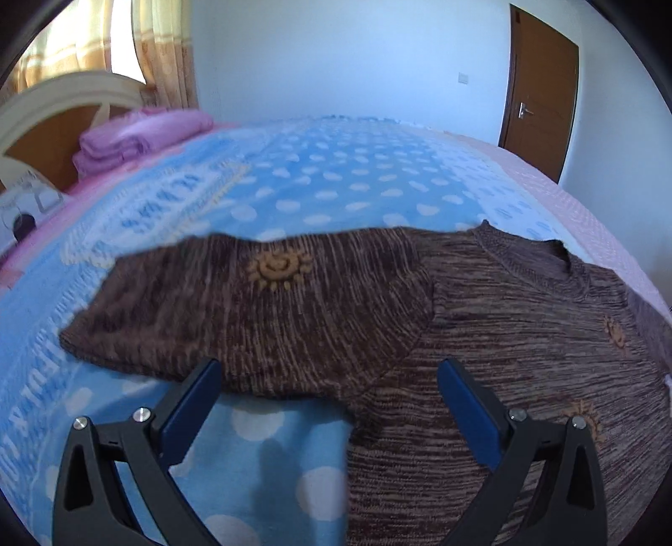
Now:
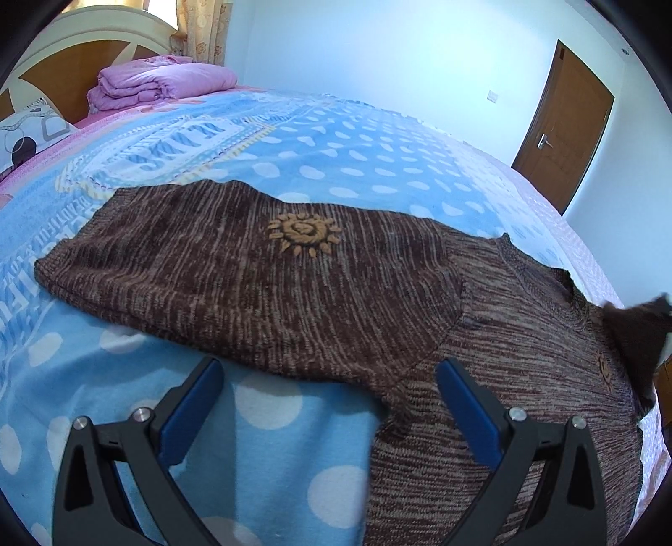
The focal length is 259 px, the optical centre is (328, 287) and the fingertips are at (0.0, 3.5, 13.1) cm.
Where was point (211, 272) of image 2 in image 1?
[202, 321]
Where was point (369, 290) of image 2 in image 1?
[340, 311]
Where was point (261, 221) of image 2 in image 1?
[241, 265]
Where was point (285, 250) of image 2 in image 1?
[263, 288]
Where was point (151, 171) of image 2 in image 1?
[144, 234]
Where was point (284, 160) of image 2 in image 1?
[260, 199]
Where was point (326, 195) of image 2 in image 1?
[301, 225]
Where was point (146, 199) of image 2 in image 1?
[143, 264]
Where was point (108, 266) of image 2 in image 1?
[120, 329]
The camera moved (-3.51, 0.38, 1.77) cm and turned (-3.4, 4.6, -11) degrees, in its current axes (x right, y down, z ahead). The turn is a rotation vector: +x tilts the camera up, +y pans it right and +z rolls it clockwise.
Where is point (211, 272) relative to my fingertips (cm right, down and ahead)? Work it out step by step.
In image 1: (202, 321)
Lens distortion: too large to triangulate
Depth ≈ 14.3 cm
Right of the camera ≈ -7.0 cm
Down from the camera ≈ -0.9 cm
Offset = (right, down, depth) - fingertips = (-7.0, -0.9, 14.3) - (0.0, 3.5, 13.1) = (-7.0, -4.4, 1.2) cm
Would the fingertips close on that exact spot? no
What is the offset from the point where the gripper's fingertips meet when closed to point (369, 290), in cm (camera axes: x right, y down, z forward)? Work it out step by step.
In image 1: (340, 311)
Lens distortion: small
With the camera's turn undone = (340, 311) rotated by (3.4, -4.6, 11) degrees = (316, 296)
Disparity in x = 316 - 369 = -53 px
Pixels from centre = 316 - 328 = -12 px
Depth = (focal length * move right - pixels from centre * move ahead) / disparity = (259 * (-3.51) - (-12) * 1.77) / (-53) = (-909.09 - (-21.24)) / (-53) = -887.85 / (-53) = 16.8 cm
Right of the camera = (x - centre x) * depth / focal length = (369 - 328) * 16.8 / 259 = 2.7 cm
Down from the camera = (y - centre y) * depth / focal length = (290 - 287) * 16.8 / 259 = 0.2 cm
Offset = (right, down, depth) - fingertips = (2.7, 0.2, 16.8) - (0.0, 3.5, 13.1) = (2.7, -3.3, 3.7) cm
Would the fingertips close on that exact spot? no
